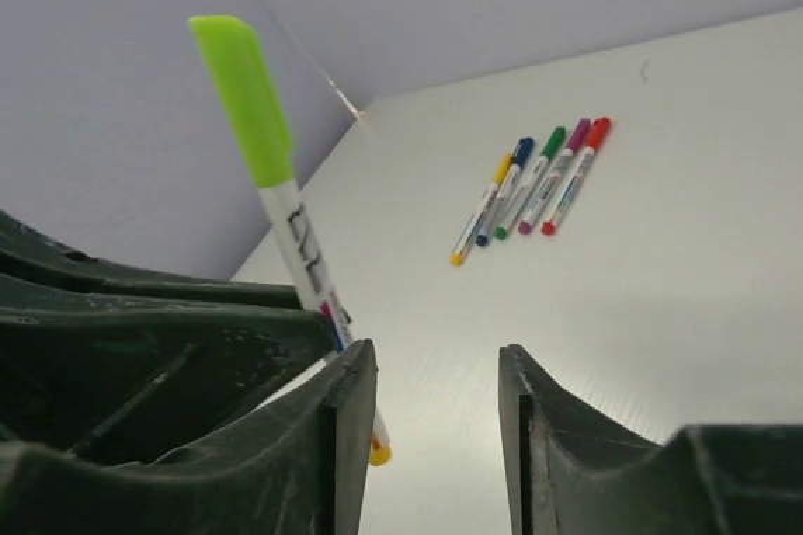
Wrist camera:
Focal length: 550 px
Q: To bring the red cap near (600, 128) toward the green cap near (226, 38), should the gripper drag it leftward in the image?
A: yes
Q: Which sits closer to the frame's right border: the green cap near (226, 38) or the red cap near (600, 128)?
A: the red cap
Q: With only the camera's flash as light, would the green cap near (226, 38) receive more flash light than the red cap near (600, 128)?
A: yes
